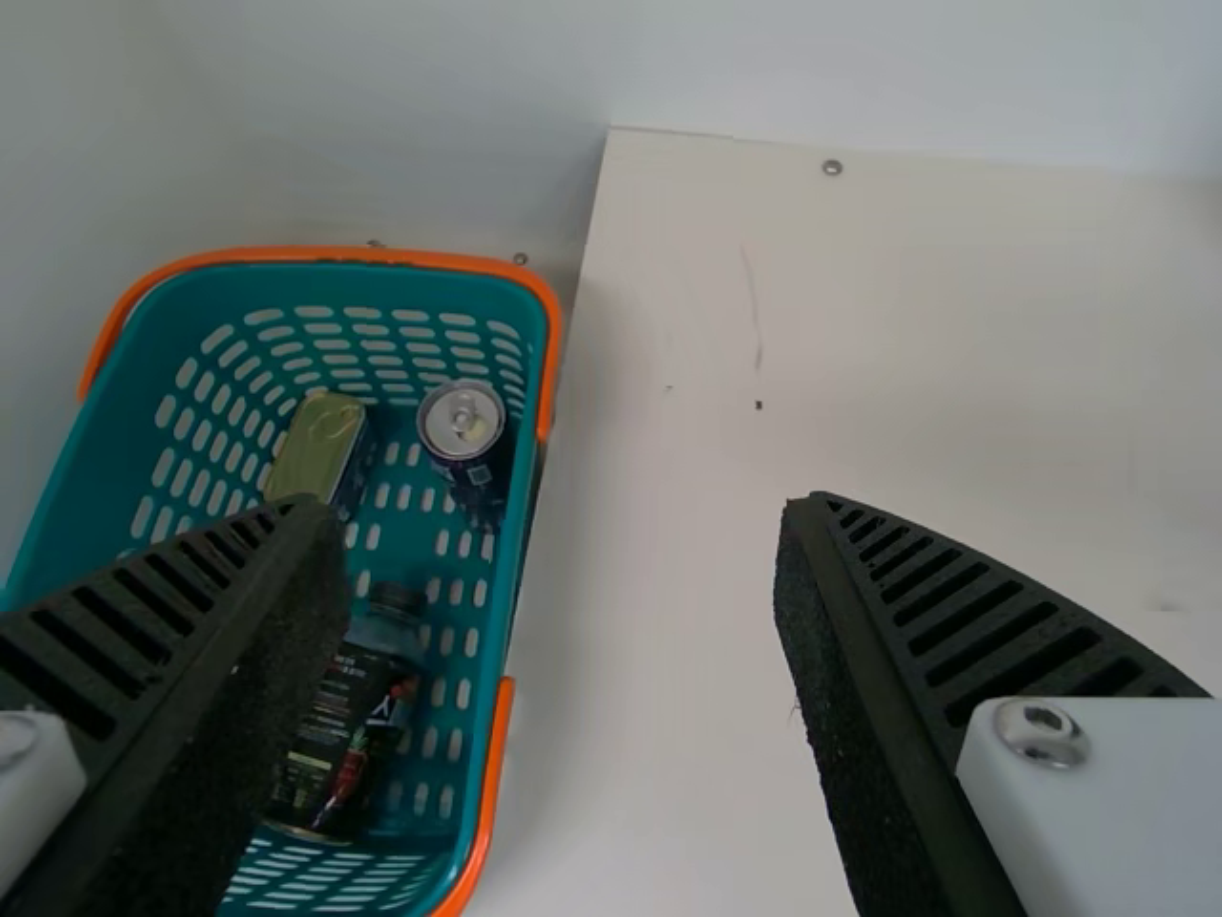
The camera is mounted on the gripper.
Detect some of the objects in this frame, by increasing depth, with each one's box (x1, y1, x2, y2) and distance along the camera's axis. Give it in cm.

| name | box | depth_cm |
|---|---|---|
| dark blue soda can | [416, 378, 512, 529] | 45.7 |
| teal plastic basket | [6, 248, 559, 915] | 49.5 |

